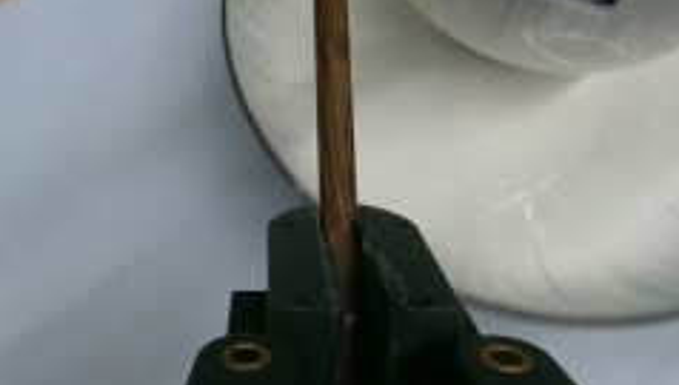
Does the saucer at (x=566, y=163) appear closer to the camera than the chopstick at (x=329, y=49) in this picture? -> Nope.
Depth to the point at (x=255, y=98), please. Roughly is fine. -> 17 centimetres.
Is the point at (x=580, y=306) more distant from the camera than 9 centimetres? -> Yep.
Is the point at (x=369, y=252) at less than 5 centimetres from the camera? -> Nope.
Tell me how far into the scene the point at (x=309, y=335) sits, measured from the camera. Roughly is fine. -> 8 centimetres.
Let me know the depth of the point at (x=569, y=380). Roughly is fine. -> 7 centimetres.
